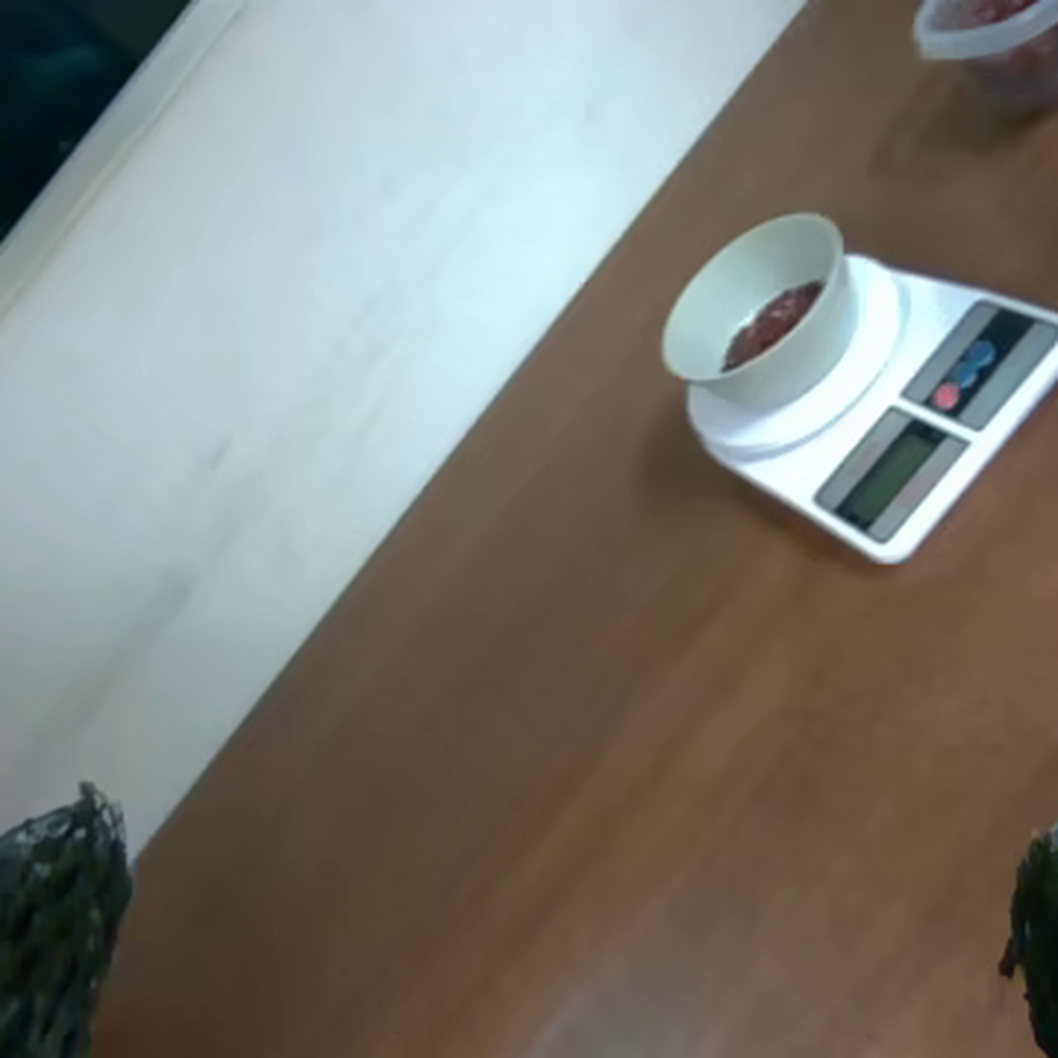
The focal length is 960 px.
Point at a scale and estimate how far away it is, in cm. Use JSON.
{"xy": [868, 454], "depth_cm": 51.1}
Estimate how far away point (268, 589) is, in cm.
87.7
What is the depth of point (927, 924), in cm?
38.0
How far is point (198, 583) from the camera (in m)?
0.85
